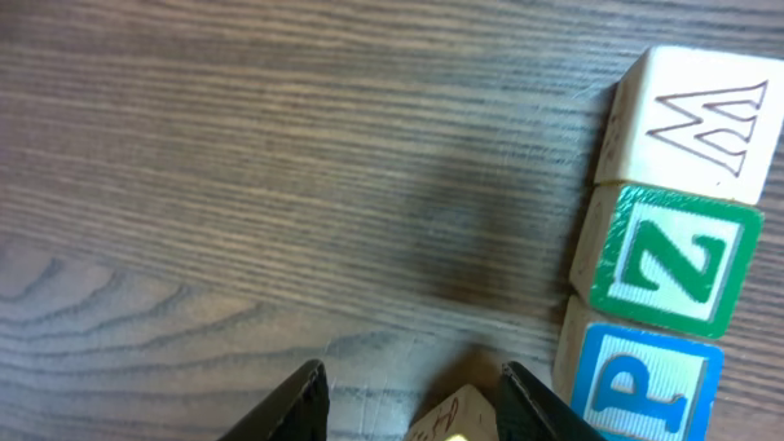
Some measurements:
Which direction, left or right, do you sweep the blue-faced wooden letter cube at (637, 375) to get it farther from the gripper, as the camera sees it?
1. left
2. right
2. right
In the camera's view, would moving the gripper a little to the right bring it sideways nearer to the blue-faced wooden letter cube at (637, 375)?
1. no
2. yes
2. yes
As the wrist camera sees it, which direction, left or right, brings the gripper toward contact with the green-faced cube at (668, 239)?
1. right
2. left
1. right
